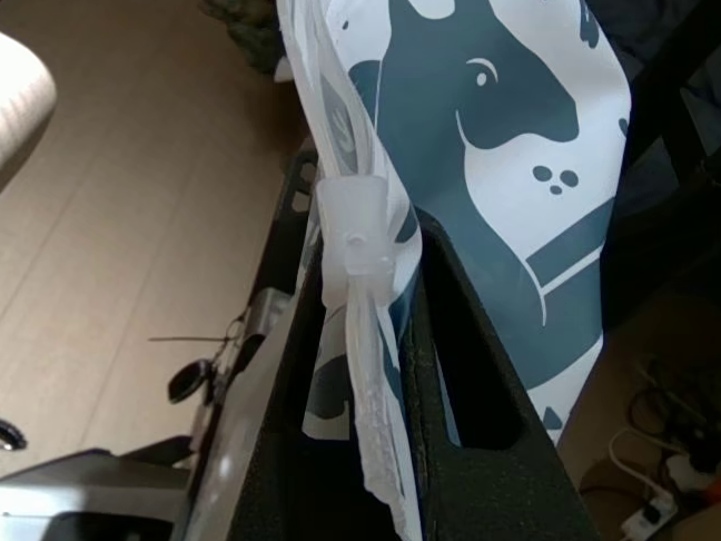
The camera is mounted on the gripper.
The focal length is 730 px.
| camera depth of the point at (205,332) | 1.30m |
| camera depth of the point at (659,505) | 1.46m |
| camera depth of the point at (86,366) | 1.13m |
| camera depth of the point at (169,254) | 1.36m |
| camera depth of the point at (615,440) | 1.63m |
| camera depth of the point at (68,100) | 1.44m |
